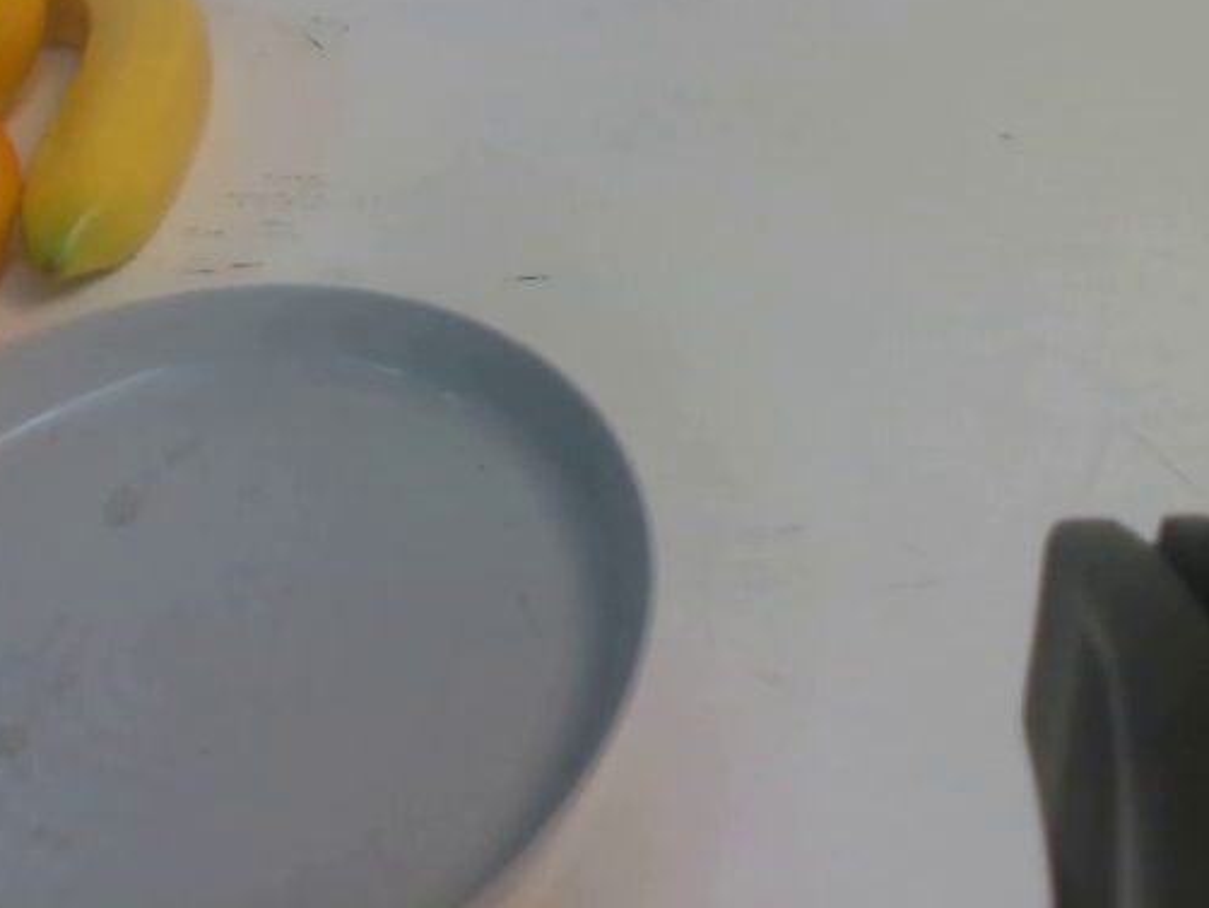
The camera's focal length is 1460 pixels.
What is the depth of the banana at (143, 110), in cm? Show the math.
Actual size ≈ 3.7 cm
Endpoints: (62, 106), (206, 114)
Size in the image = √((206 - 62)² + (114 - 106)²) = 144 px
Distance from the camera = focal length × actual size / size in the image = 1460 × 3.7 / 144 = 37.5 cm
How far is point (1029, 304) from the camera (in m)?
0.331
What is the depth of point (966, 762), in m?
0.244
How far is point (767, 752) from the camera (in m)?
0.248
